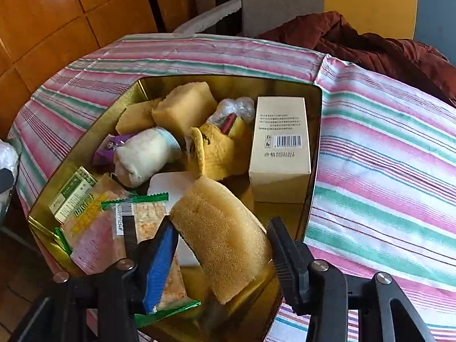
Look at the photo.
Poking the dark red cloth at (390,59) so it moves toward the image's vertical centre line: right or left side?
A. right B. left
A
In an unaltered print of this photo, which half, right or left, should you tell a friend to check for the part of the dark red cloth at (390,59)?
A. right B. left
A
